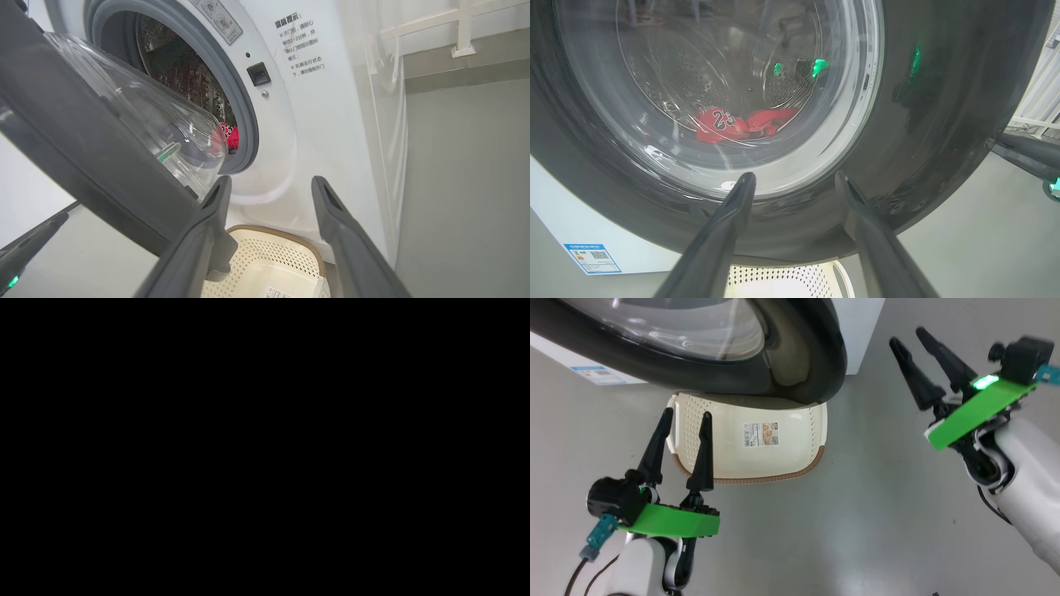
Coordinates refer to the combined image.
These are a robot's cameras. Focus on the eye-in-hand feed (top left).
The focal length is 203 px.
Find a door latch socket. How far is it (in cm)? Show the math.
Location: (258, 73)
Opposite edges: (254, 65), (262, 84)
Size in the image = sqrt((262 - 254)**2 + (84 - 65)**2) = 21 px
Physical size ~ 2.2 cm
Distance = focal length * physical size / size in the image = 203 * 2.2 / 21 = 21.3 cm
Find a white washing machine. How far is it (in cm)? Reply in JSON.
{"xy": [314, 124], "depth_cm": 21.8}
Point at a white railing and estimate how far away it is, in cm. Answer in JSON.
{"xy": [462, 24], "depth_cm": 76.6}
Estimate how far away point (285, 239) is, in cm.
46.1
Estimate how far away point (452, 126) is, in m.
0.67
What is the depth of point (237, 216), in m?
0.54
